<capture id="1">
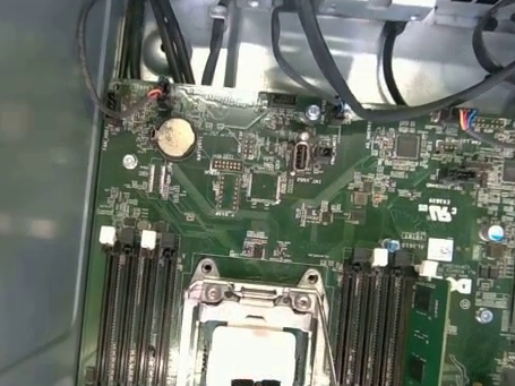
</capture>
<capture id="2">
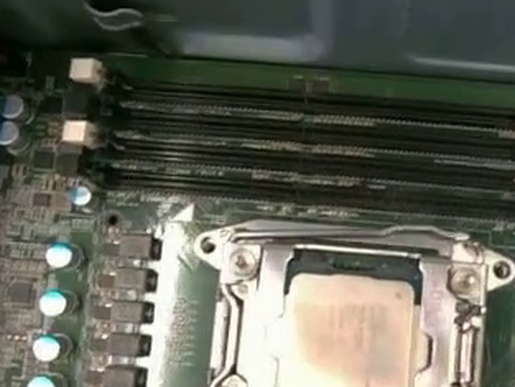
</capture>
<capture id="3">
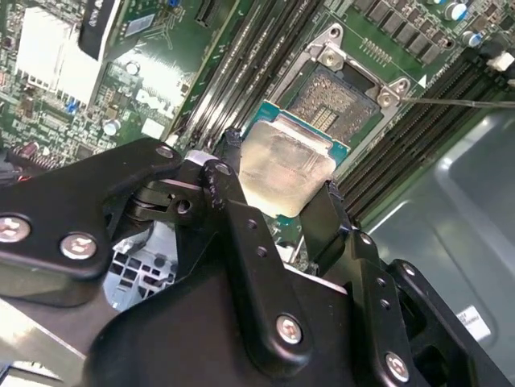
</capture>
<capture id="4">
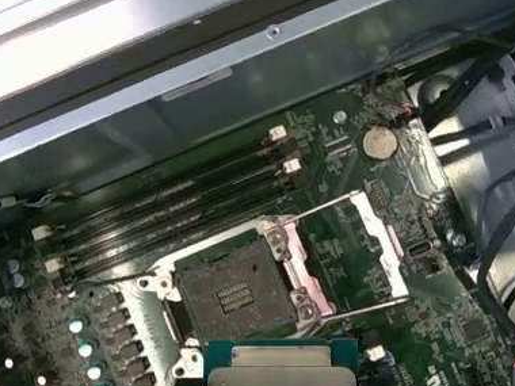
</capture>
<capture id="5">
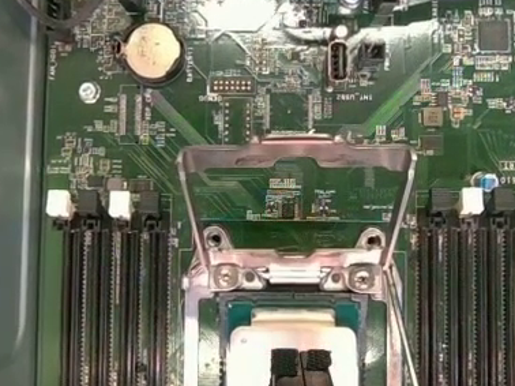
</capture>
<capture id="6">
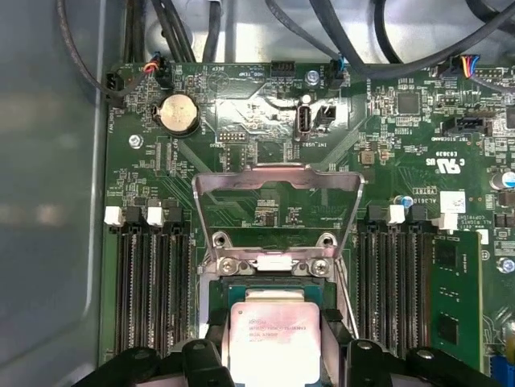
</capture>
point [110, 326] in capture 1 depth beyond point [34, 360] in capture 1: 47 mm.
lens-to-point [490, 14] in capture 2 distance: 178 mm.
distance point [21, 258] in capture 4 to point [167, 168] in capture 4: 103 mm.
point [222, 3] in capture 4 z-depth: 357 mm.
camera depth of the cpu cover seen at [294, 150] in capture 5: 188 mm.
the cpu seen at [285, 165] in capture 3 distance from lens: 142 mm.
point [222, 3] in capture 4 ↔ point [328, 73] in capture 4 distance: 110 mm.
